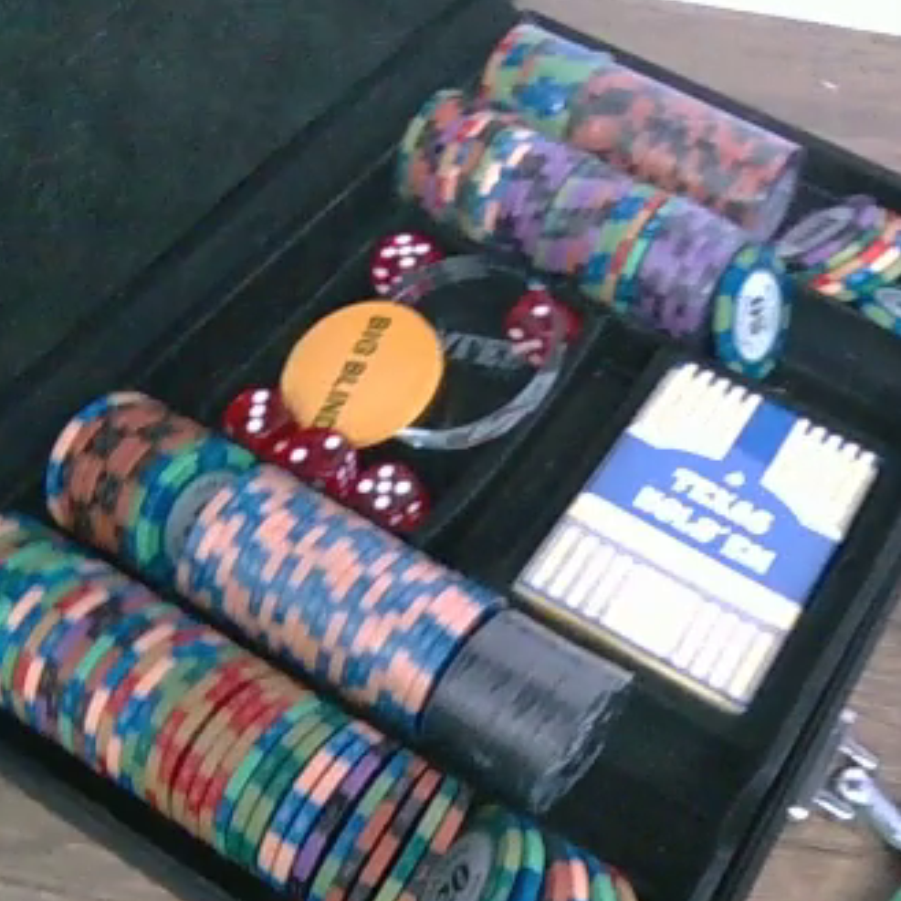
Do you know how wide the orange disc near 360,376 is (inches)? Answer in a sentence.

The breadth of the orange disc near 360,376 is about 1.7 in.

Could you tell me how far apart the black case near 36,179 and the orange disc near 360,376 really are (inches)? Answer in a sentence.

Going straight from the black case near 36,179 to the orange disc near 360,376 covers 3.6 in.

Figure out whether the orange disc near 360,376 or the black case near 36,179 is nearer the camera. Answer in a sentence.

Between the orange disc near 360,376 and the black case near 36,179, the nearer to the camera turns out to be the black case.

